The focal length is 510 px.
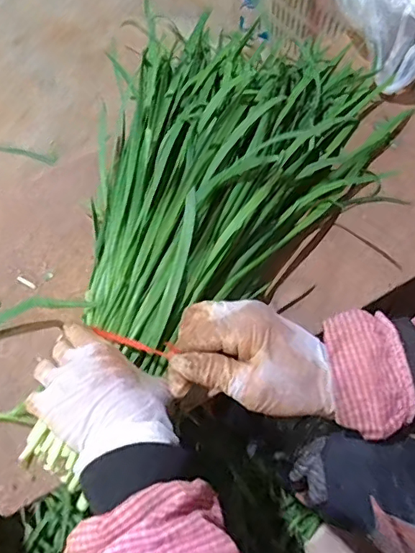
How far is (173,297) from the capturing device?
434 mm

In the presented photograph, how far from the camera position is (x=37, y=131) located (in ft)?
2.93

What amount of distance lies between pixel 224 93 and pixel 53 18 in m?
0.62

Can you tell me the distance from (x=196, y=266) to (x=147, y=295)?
5.0 cm

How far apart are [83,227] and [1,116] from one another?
0.50 m

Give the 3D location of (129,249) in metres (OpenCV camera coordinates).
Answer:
(-0.069, -0.025, 0.449)

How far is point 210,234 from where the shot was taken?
1.519 feet

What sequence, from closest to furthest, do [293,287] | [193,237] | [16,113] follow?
[193,237]
[293,287]
[16,113]

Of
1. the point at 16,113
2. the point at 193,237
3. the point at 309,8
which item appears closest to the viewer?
the point at 193,237

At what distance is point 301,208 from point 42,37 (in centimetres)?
71.7

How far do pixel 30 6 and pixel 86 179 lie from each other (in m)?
0.64

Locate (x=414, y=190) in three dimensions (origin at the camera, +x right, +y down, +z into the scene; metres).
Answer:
(0.227, -0.096, 0.558)

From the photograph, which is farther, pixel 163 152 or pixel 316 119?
pixel 316 119

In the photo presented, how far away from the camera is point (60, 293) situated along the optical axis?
20.64 inches

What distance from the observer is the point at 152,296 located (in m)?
0.43

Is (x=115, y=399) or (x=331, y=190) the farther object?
(x=331, y=190)

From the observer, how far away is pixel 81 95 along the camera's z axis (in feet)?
2.94

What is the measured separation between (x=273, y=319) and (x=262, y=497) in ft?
1.42

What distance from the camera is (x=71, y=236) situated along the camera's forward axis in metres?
0.54

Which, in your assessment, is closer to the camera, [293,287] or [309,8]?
[293,287]

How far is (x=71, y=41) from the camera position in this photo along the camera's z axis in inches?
36.82

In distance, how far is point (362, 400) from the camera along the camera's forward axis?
334mm

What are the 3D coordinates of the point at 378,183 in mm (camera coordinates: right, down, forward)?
(188, -103, 557)
